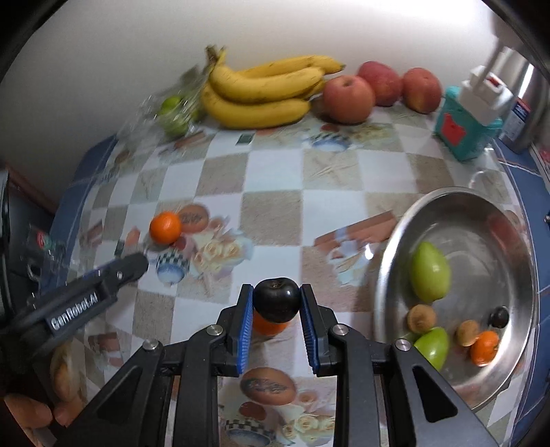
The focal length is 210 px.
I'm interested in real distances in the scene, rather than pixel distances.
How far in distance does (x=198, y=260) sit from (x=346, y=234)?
157 millimetres

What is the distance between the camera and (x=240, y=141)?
0.269 metres

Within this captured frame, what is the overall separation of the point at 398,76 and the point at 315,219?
27.3cm

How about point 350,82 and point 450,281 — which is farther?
point 350,82

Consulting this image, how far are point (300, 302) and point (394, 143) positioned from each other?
0.239 m

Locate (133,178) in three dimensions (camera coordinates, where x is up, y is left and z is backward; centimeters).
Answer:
(9.9, 24.2, -29.7)

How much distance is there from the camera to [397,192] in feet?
0.654

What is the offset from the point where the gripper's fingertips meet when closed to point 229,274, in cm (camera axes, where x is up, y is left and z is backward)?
(-0.2, 4.6, -7.7)

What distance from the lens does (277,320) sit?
4.56 inches

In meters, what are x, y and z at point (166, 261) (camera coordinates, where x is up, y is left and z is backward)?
(-0.029, 0.128, -0.228)

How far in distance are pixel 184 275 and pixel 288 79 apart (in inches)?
10.73

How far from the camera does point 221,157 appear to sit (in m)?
0.264

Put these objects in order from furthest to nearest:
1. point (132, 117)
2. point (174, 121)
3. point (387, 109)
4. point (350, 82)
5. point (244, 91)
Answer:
point (132, 117)
point (174, 121)
point (387, 109)
point (244, 91)
point (350, 82)

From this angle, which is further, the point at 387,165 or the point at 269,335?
the point at 387,165

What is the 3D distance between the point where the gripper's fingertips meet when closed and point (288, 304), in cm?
2.1

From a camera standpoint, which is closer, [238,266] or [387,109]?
[238,266]

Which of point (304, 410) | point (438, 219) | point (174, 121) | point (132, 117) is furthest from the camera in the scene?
point (132, 117)

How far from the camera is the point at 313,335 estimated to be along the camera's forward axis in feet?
0.250

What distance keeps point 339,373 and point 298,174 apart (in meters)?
0.204

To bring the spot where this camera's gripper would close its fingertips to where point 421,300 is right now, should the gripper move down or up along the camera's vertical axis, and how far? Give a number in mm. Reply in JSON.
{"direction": "down", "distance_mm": 24}

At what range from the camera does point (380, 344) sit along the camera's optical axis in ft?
0.236

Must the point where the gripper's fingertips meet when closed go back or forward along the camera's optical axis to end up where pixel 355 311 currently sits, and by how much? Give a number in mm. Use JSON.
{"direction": "forward", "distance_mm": 41}

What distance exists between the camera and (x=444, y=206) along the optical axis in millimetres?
162

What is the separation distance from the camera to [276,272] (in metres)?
0.197

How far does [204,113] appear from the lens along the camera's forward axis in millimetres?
317

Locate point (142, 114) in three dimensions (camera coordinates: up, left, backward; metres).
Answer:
(0.267, 0.288, -0.338)

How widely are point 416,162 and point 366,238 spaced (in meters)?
0.130
